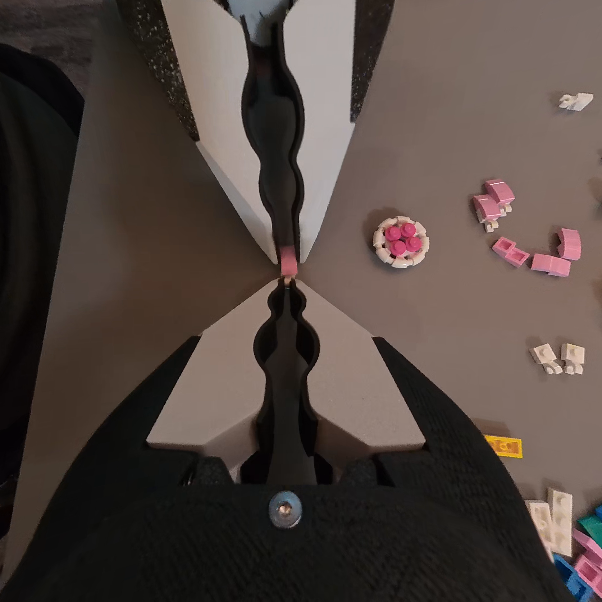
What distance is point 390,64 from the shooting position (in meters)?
0.191

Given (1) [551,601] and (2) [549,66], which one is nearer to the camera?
(1) [551,601]

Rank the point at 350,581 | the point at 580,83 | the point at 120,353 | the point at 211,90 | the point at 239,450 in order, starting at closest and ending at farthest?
the point at 350,581, the point at 239,450, the point at 211,90, the point at 120,353, the point at 580,83

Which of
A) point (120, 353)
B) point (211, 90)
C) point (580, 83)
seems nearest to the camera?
point (211, 90)

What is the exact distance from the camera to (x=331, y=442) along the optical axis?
0.227ft

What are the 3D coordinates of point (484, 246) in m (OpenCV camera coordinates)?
(0.098, -0.029, 0.162)

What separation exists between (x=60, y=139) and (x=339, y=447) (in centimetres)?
30.6

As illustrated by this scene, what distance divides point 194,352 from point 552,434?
6.55 inches

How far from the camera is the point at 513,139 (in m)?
0.178

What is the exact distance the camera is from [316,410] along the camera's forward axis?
7.1 centimetres

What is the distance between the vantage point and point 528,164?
0.572 feet

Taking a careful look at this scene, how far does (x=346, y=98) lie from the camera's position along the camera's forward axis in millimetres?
113

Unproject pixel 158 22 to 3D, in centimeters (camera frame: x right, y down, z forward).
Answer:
(-4.8, -9.2, 9.7)

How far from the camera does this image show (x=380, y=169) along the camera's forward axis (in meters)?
0.173

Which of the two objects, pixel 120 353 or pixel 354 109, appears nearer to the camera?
pixel 354 109

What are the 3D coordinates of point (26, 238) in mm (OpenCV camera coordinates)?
(-188, -42, 190)

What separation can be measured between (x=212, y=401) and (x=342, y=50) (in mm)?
125

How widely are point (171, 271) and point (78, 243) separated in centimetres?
5.8

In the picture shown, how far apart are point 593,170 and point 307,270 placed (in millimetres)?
172

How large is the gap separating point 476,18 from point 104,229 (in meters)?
0.270

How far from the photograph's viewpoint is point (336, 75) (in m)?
0.109

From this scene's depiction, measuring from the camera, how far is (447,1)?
203mm

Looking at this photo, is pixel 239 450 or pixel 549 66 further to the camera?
pixel 549 66
